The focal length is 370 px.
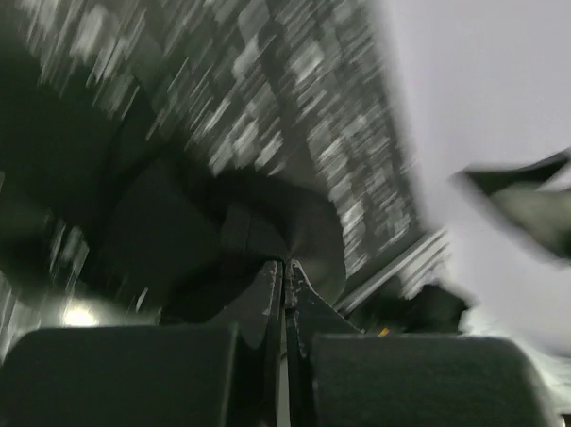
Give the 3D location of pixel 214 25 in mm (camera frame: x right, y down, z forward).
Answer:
(-90, -238, 466)

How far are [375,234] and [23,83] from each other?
21.75 inches

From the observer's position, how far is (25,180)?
1.031 ft

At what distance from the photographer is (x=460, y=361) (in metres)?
0.032

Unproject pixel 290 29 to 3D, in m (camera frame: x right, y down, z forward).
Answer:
(0.007, -0.281, 0.562)

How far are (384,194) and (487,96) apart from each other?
0.916ft

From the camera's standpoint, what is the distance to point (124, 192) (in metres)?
0.371

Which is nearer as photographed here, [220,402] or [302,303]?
[220,402]

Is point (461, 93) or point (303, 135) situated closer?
point (303, 135)

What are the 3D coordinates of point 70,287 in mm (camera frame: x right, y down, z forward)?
(-195, 67, 331)

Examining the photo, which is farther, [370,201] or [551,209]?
[370,201]

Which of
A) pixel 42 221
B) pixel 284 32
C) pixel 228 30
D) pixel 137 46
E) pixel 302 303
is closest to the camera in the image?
pixel 302 303

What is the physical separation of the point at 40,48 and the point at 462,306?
61.1cm

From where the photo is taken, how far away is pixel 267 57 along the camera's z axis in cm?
52.6

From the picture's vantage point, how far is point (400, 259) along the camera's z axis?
735 mm

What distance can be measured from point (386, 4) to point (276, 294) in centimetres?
84.9

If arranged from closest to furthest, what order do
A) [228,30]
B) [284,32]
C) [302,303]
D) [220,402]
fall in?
[220,402] → [302,303] → [228,30] → [284,32]

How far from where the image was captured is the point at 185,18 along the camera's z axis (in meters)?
0.438

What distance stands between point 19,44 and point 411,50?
27.67 inches

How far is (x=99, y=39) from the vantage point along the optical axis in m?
0.368

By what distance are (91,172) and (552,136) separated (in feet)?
2.454

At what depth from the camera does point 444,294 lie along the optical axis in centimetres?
56.0

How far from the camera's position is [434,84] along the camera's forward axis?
766mm
